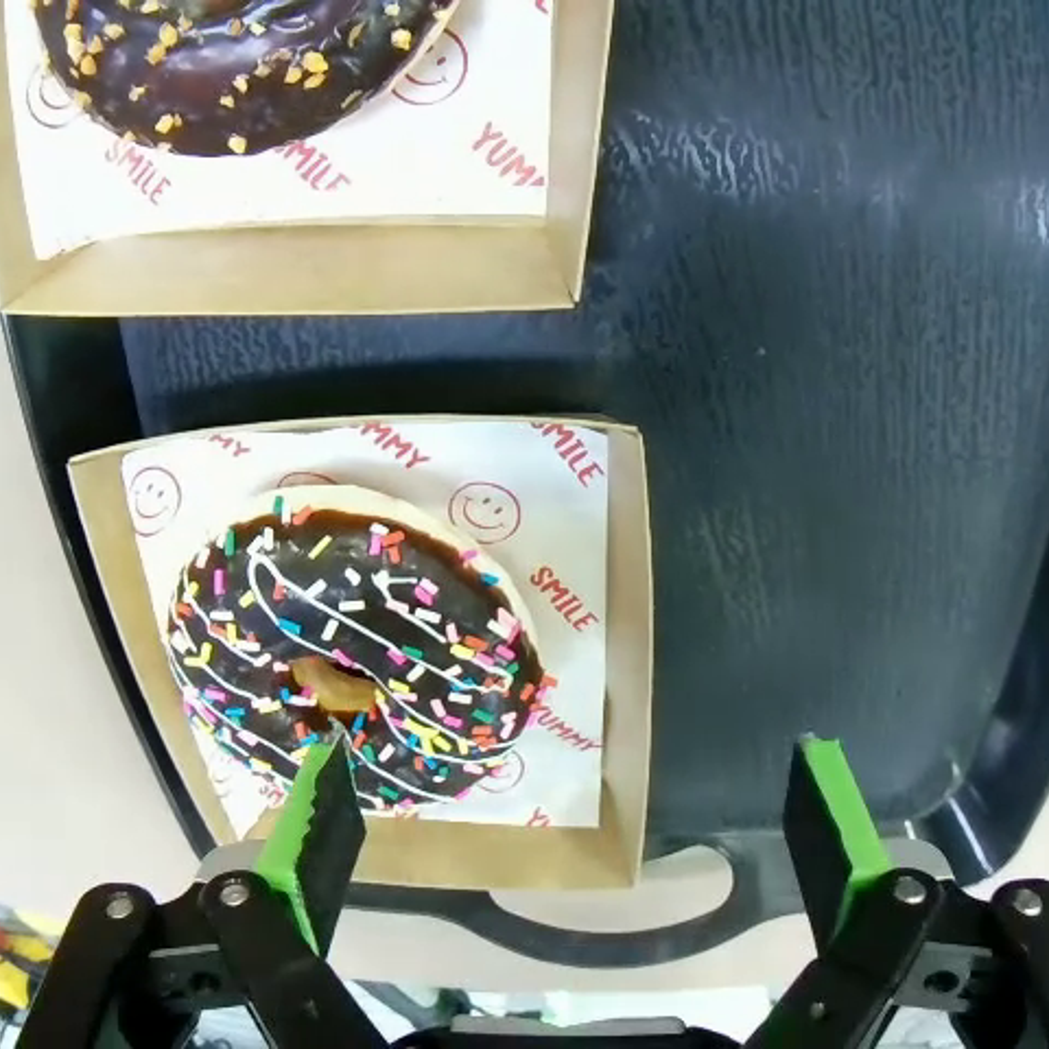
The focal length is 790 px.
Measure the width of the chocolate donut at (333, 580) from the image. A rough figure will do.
Approximately 9 centimetres.
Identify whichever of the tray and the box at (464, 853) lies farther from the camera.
The box.
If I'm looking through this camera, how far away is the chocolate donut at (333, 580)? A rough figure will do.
Approximately 17 centimetres.
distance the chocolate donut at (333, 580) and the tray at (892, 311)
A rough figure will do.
Approximately 14 centimetres.
